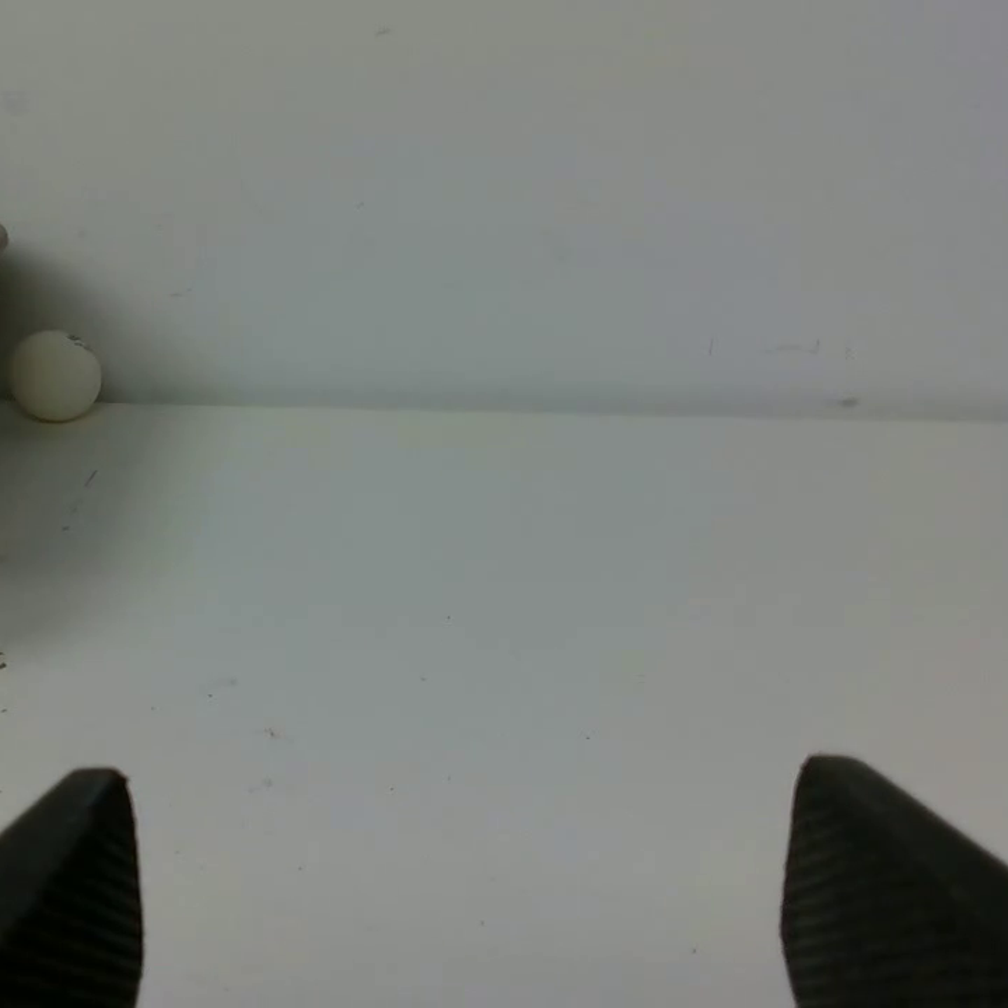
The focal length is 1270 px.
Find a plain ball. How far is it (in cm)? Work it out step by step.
Pixel: (52, 359)
Endpoints: (10, 376), (101, 376)
Apparent size = 101 - 10 = 91 px
Real size: about 4.0 cm
Depth = focal length * real size / apparent size = 1270 * 4.0 / 91 = 55.8 cm
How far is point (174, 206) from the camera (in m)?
0.562
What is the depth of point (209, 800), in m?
0.367
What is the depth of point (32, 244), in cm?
57.3
